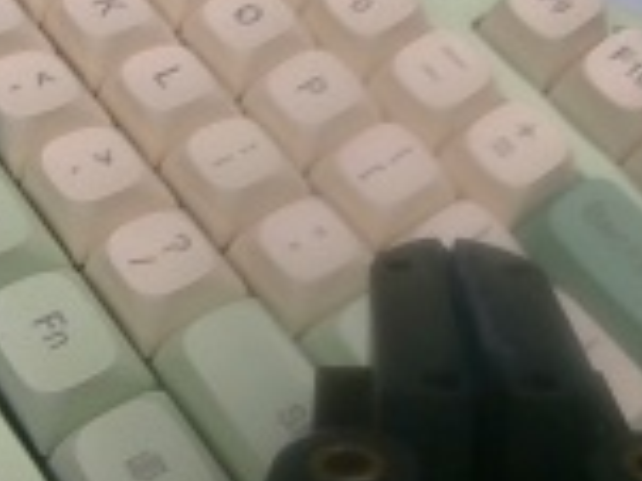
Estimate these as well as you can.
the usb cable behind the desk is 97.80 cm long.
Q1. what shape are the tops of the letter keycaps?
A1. squares with rounded corners

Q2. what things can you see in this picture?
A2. a keyboard with cream and green keys, and a black gripper in front of it.

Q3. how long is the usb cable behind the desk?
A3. 97.80 cm

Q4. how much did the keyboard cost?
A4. i can't tell its price from a photo.

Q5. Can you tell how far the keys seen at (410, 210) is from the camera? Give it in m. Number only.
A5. 0.14

